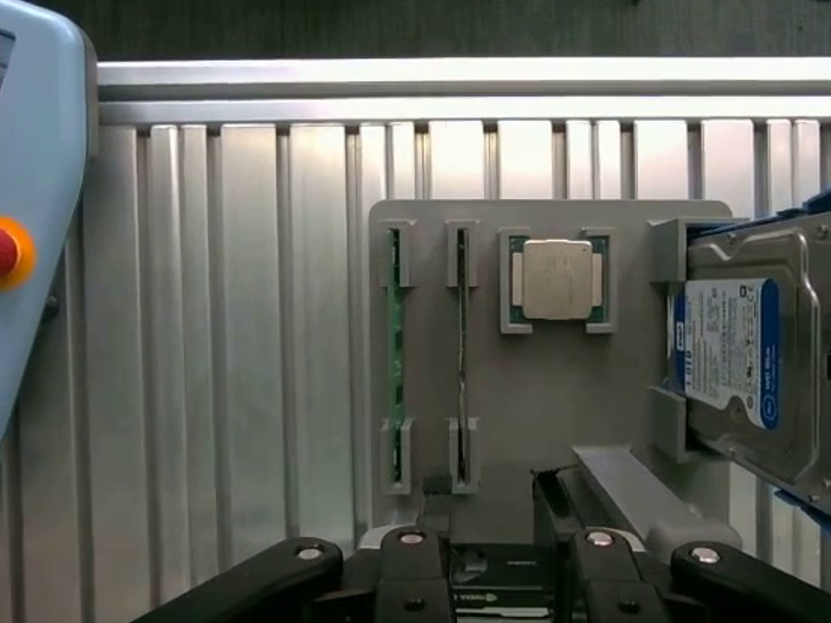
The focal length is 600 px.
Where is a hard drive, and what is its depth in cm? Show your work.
Pixel: (781, 370)
Edges: (782, 219), (782, 489)
Span in pixels = 489 - 219 = 270 px
Real span ~ 10.1 cm
Distance from the camera = focal length * real span / span in pixels = 600 * 10.1 / 270 = 22.4 cm
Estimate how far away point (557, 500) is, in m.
0.139
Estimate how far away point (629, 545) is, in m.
0.108
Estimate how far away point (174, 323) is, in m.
0.340
